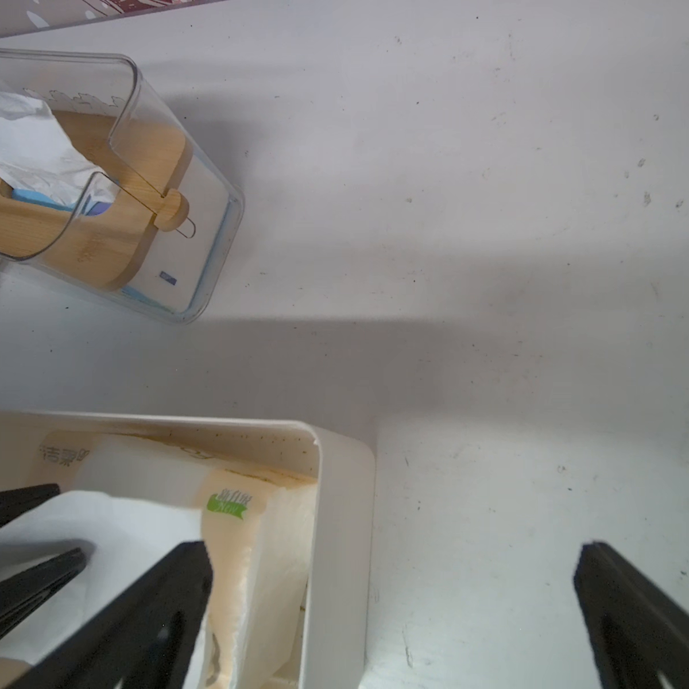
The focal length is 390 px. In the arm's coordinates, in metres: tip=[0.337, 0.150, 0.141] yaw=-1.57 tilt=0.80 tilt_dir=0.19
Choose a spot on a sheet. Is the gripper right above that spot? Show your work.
Sheet: pixel (135, 519)
Spot straight below the gripper: (436, 513)
Error right in the picture: about -0.114 m
Error up in the picture: about 0.002 m
Picture right, in the arm's axes = (cos(yaw), sin(yaw)) = (cos(-1.57), sin(-1.57)) = (0.001, -1.000)
Picture up, in the arm's axes = (-sin(yaw), cos(yaw)) = (1.000, 0.001)
Move = error right * picture right + error up * picture up = -0.114 * (0.001, -1.000) + 0.002 * (1.000, 0.001) = (0.002, 0.114) m
Target = tip + move = (0.337, 0.150) + (0.002, 0.114) = (0.339, 0.264) m
Distance to move = sqrt(0.002^2 + 0.114^2) = 0.114 m
Lined up (within 0.02 m)? 0.114 >= 0.02, so no
